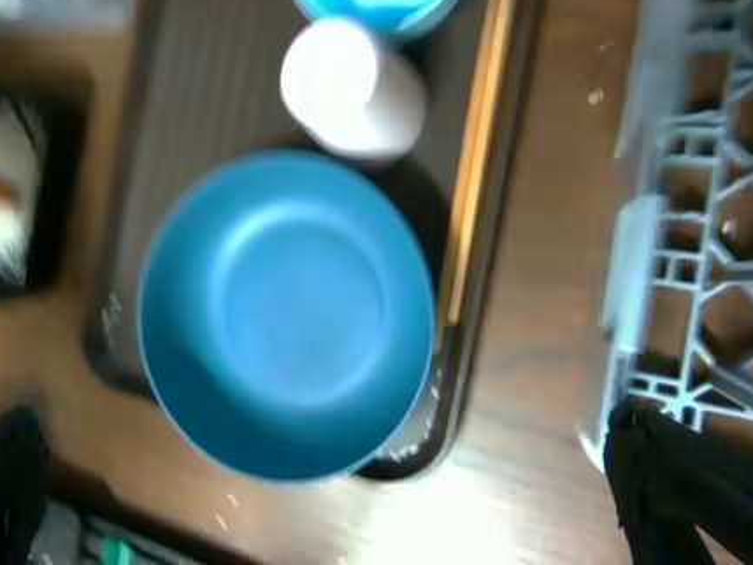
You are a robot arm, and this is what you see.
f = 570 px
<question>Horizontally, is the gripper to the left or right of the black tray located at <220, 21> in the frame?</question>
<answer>right</answer>
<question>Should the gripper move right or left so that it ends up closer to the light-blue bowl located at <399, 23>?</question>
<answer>right</answer>
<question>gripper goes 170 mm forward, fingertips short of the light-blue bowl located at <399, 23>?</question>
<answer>yes</answer>
